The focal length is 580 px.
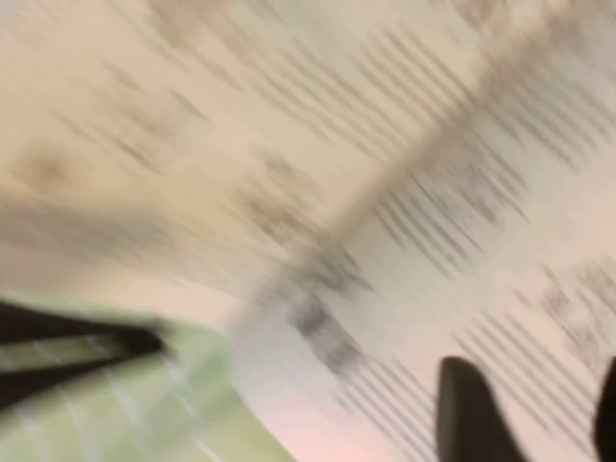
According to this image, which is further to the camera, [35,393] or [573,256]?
[573,256]

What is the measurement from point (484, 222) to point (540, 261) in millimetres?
26

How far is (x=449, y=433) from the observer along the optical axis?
9.2 centimetres

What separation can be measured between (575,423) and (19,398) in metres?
0.199

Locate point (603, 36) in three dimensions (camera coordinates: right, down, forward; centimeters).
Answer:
(11.3, -7.9, 22.4)

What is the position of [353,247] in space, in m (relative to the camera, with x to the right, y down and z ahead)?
(0.022, 0.002, 0.270)

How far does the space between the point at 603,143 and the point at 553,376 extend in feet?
0.302

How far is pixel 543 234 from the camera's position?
0.761ft

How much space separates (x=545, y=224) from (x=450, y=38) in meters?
0.090

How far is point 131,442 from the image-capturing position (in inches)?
13.99

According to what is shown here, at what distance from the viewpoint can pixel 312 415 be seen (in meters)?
0.270

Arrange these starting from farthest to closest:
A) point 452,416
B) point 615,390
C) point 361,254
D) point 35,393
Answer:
point 361,254 > point 615,390 > point 35,393 > point 452,416

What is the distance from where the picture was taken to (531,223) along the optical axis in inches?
9.20

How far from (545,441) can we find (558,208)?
9.3 centimetres

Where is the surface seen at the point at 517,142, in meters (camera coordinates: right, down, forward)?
(0.086, -0.041, 0.239)

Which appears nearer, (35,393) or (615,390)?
(35,393)

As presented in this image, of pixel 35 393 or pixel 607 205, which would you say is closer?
pixel 35 393

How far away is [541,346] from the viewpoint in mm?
234

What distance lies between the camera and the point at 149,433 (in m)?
0.349

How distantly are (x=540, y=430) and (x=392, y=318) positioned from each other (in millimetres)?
73

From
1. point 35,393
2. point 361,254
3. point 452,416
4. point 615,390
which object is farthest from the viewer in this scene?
point 361,254

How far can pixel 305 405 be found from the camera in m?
0.271

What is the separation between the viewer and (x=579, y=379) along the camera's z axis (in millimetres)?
230
